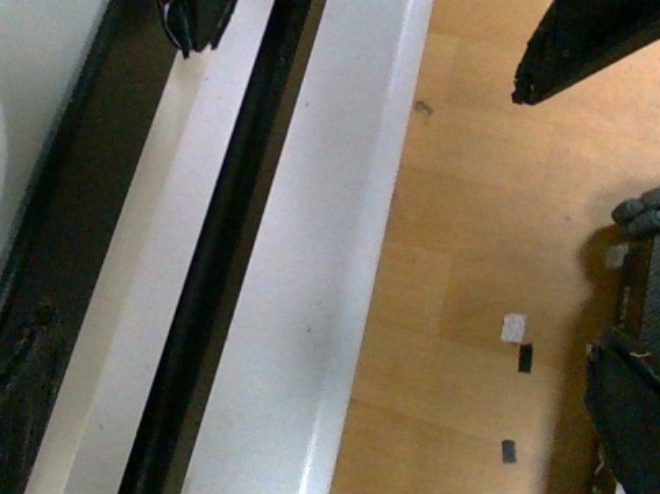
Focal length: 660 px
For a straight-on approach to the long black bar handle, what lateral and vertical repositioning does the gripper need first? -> Correction is 2.5 cm left and 2.4 cm down.
